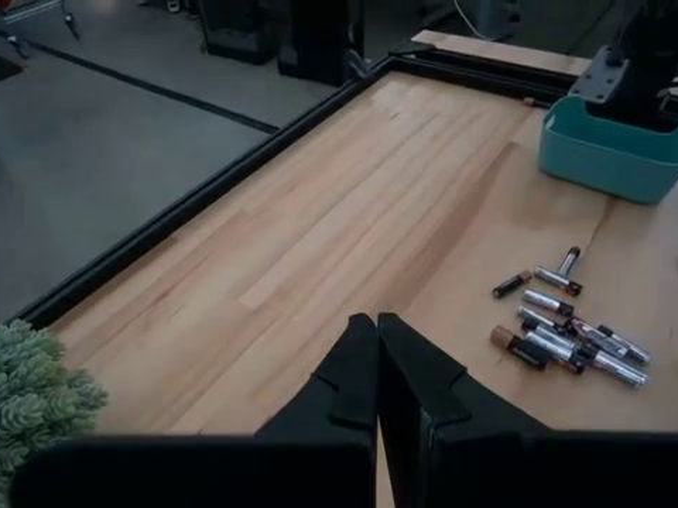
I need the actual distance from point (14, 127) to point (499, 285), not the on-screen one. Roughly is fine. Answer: 290 cm.
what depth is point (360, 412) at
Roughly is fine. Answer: 6 cm.
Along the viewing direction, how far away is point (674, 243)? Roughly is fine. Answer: 47 cm.
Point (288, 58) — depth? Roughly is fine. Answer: 267 cm.
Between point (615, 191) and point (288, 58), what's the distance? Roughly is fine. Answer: 249 cm.
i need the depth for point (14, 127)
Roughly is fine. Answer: 246 cm.
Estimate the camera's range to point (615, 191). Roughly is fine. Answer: 51 cm.
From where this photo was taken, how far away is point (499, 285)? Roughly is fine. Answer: 44 cm.
